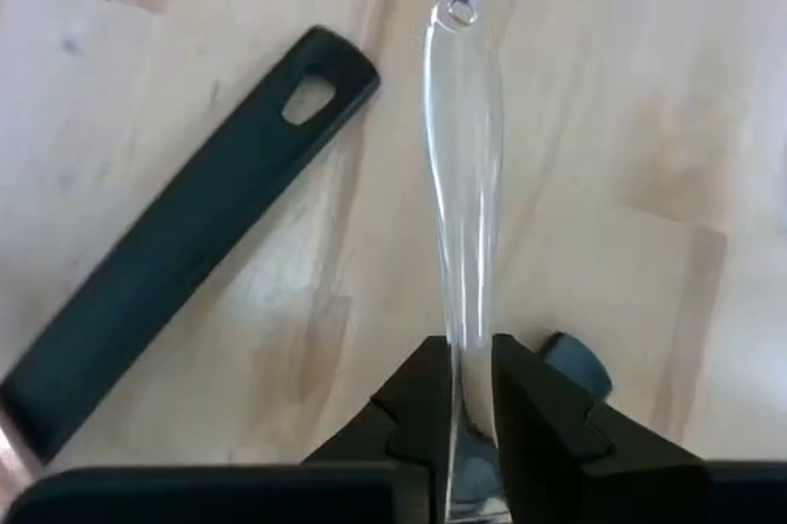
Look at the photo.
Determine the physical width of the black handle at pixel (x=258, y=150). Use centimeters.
2.1 centimeters.

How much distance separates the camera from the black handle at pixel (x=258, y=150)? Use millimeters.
131 millimeters.

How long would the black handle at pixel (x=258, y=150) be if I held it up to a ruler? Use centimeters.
12.3 centimeters.

